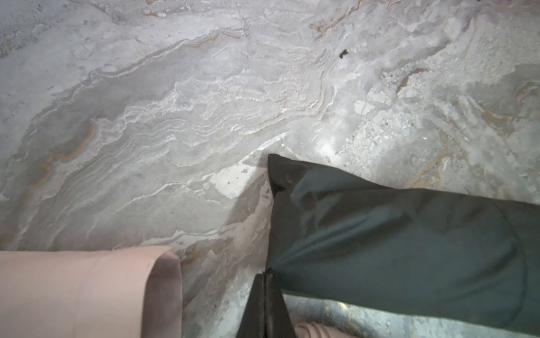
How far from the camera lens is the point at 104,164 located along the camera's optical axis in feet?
0.394

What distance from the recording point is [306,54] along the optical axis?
0.150 meters

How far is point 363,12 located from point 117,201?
23.4cm

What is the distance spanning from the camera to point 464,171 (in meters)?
0.147

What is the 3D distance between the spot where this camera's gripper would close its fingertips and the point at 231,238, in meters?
0.035

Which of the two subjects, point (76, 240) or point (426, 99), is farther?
point (426, 99)

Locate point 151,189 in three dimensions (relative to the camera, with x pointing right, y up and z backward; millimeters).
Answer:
(-72, -10, -120)

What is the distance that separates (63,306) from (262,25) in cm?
19.2

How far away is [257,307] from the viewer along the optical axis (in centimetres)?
7.1

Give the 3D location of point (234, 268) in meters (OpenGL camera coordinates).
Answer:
(-0.019, -0.055, -0.117)

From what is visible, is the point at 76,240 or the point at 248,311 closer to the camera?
the point at 248,311

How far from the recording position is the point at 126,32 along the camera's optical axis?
13.7 centimetres

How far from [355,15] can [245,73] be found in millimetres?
110

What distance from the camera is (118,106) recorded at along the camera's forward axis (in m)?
0.127

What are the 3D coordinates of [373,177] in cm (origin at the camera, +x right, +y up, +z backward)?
(7.9, -0.3, -13.8)

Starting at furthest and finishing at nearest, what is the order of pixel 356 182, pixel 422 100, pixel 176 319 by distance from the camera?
1. pixel 422 100
2. pixel 356 182
3. pixel 176 319

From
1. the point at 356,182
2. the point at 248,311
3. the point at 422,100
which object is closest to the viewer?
the point at 248,311

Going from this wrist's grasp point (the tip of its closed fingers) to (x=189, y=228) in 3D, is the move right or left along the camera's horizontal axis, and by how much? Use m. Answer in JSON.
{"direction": "left", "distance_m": 0.047}

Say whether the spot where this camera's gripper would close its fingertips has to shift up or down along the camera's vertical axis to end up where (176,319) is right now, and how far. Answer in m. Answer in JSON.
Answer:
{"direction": "down", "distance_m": 0.029}

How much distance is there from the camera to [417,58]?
16.2cm

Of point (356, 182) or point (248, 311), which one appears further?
point (356, 182)

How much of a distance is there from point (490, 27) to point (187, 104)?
0.281 meters

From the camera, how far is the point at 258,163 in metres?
0.131

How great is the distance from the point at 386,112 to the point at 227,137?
0.125 metres

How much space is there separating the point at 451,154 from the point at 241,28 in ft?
0.620

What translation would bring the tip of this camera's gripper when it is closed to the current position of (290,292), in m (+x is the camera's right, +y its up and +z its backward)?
(0.015, -0.019, -0.022)

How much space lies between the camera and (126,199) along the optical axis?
0.387 feet
